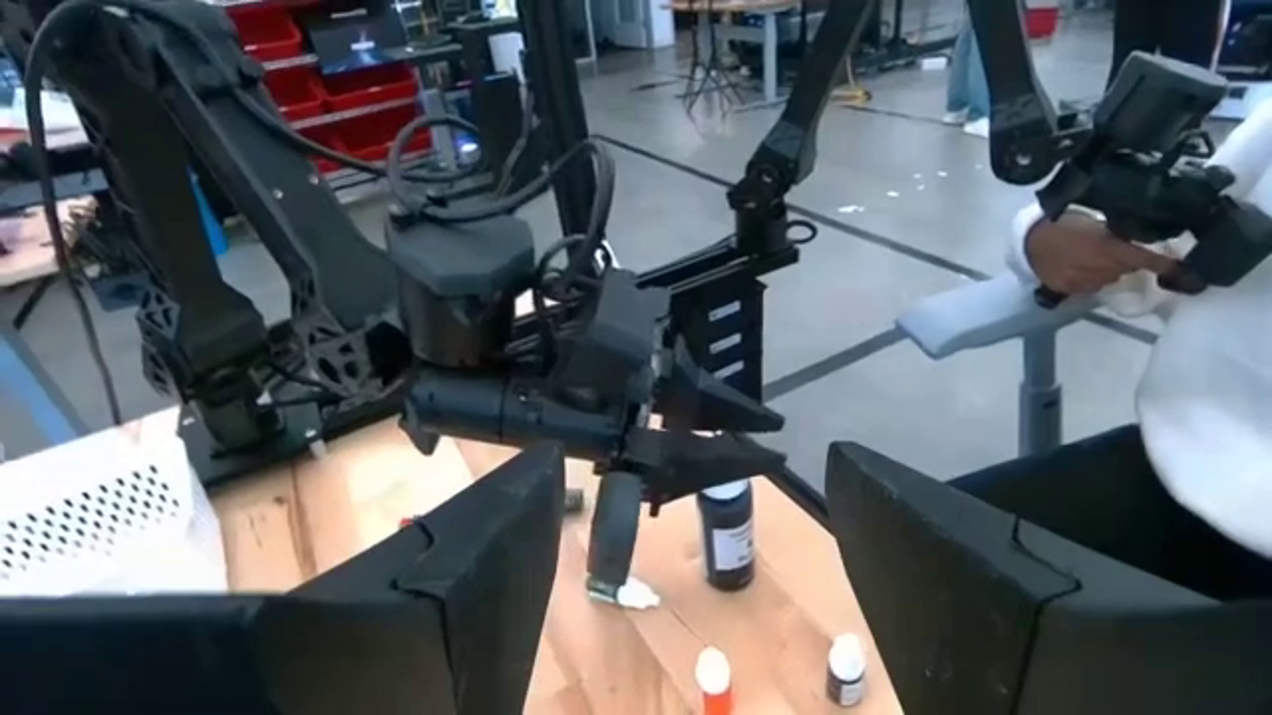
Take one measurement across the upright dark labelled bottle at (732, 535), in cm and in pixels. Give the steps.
Real span ≈ 3.0 cm
Edges: (703, 539), (753, 533)
Apparent span = √((753 − 703)² + (539 − 533)²) = 50 px
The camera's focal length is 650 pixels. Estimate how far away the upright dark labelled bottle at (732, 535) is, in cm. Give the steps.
Depth = focal length × real span ÷ apparent span = 650 × 3.0 ÷ 50 = 39.0 cm
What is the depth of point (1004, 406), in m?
1.80
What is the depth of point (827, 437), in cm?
177.2
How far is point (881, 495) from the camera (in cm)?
8.6
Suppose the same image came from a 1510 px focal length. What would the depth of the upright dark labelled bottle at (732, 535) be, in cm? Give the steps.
Depth = focal length × real span ÷ apparent span = 1510 × 3.0 ÷ 50 = 90.6 cm
